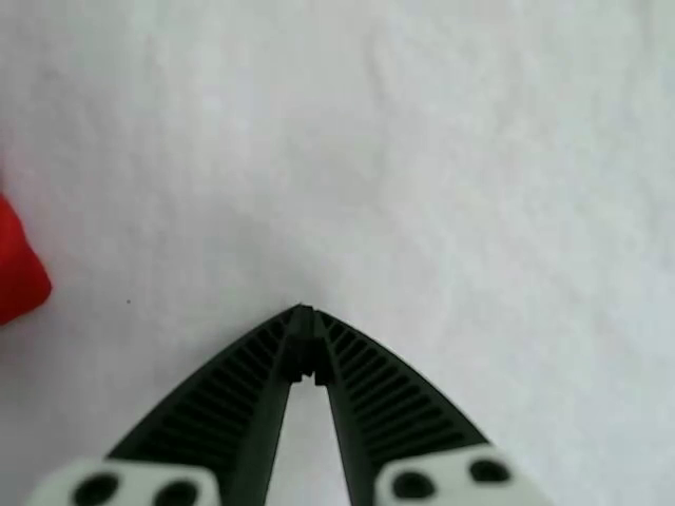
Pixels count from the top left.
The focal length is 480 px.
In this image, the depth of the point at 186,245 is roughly 127mm.
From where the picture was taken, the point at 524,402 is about 128mm away.
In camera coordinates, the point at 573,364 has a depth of 126mm.
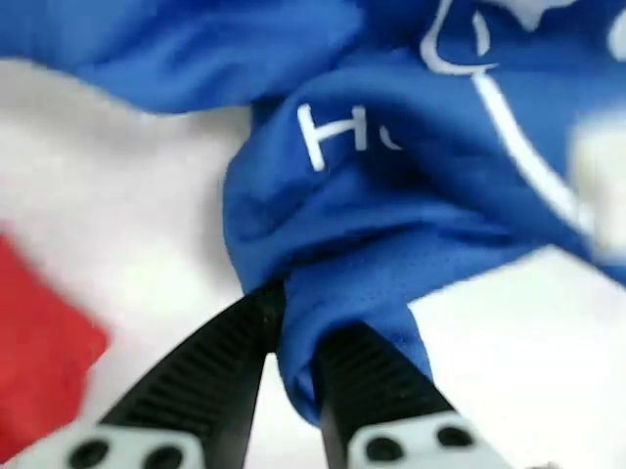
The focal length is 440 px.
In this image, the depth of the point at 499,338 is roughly 185mm.
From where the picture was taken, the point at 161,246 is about 166mm away.
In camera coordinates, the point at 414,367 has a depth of 97mm.
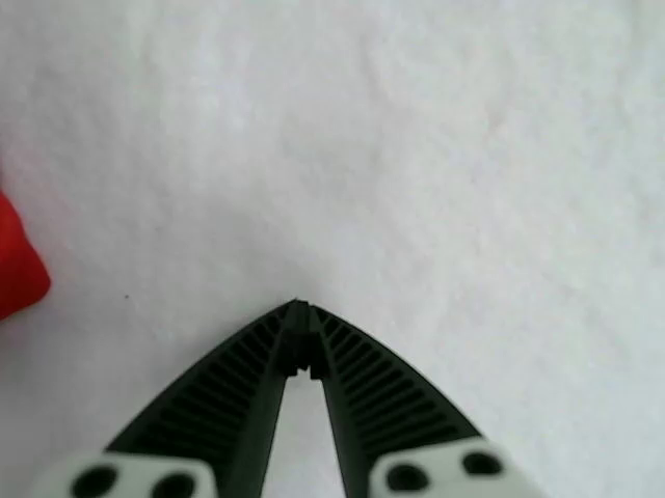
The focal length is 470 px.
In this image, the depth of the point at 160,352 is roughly 133mm.
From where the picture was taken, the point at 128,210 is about 127mm away.
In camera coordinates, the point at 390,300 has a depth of 126mm.
